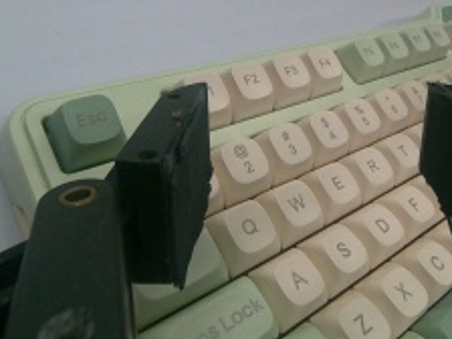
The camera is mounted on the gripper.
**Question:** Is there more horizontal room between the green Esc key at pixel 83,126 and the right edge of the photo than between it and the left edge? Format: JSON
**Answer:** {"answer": "yes"}

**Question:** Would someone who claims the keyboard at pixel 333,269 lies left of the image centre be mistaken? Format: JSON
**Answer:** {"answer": "yes"}

